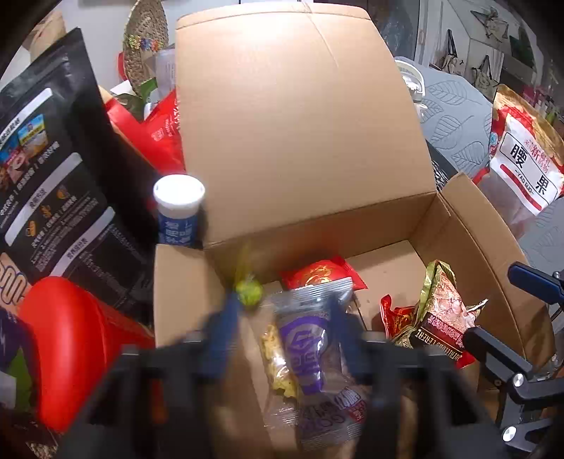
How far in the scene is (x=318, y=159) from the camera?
0.513ft

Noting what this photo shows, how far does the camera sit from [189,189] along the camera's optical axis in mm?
125

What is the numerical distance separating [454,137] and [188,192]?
617mm

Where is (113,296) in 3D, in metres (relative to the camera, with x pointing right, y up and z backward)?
(-0.140, -0.048, -0.136)

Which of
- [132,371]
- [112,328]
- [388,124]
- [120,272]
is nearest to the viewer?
[132,371]

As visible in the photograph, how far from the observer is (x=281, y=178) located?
0.505 feet

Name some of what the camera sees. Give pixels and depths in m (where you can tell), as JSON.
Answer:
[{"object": "yellow-green lollipop", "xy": [249, 292], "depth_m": 0.189}, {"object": "cardboard box", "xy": [469, 226]}, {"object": "purple snack bag", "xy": [310, 350], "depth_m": 0.125}]

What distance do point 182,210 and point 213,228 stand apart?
34mm

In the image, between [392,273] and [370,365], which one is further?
[392,273]

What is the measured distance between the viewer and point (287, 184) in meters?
0.155

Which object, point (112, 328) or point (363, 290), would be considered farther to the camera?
point (363, 290)

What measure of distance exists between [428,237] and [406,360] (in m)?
0.202

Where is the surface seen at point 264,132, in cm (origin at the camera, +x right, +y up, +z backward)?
(-1.2, 7.8, -14.7)

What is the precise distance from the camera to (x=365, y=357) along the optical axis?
0.226 feet

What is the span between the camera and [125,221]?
0.436 ft

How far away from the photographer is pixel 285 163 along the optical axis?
15.3 centimetres

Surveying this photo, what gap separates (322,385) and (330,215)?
122 millimetres

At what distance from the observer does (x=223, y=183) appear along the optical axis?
0.147 metres
